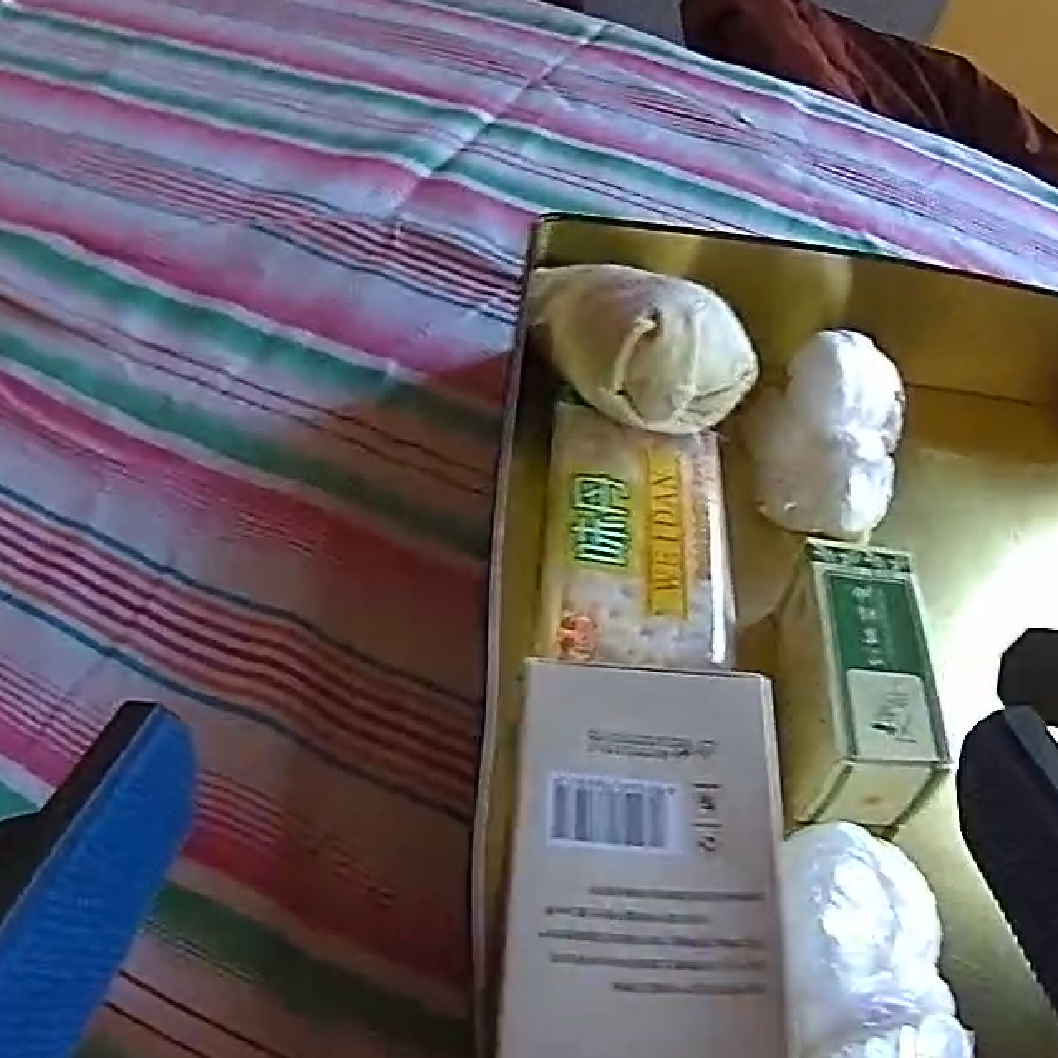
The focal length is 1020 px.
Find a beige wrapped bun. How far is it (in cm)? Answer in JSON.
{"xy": [640, 344], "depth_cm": 27.4}
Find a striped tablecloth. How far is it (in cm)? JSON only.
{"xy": [2, 327], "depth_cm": 31.3}
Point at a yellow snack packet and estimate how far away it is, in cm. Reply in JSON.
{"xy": [635, 551], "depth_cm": 26.3}
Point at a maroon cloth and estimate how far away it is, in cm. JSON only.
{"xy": [997, 111], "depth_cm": 60.9}
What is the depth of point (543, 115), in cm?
47.6
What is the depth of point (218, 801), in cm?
21.4
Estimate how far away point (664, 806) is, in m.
0.18
